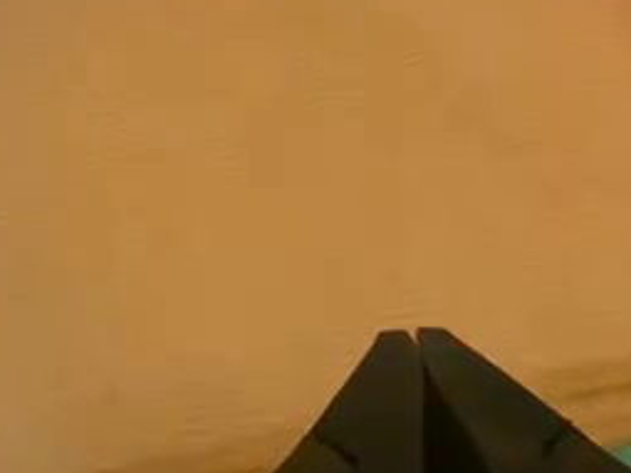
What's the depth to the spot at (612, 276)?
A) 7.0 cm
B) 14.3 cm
B
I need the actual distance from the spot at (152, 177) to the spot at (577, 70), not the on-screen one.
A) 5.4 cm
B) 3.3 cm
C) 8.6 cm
C
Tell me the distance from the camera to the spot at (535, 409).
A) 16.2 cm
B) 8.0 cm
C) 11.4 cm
B
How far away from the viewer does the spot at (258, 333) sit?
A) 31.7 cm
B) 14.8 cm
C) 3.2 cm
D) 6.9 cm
B
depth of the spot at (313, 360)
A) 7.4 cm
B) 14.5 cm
B
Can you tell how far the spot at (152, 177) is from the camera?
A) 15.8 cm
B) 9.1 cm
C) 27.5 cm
A
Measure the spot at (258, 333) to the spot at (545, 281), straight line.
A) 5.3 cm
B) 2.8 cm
A
